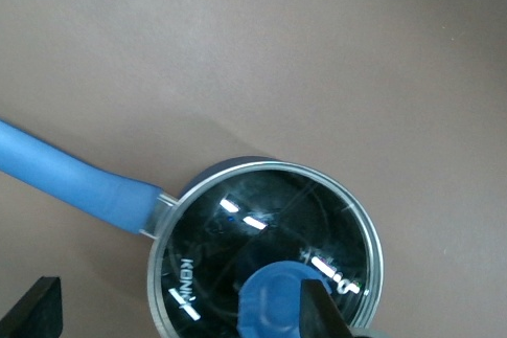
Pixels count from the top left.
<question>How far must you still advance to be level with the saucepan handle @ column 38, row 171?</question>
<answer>10.6 cm</answer>
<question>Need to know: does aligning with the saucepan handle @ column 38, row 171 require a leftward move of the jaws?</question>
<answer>Yep</answer>
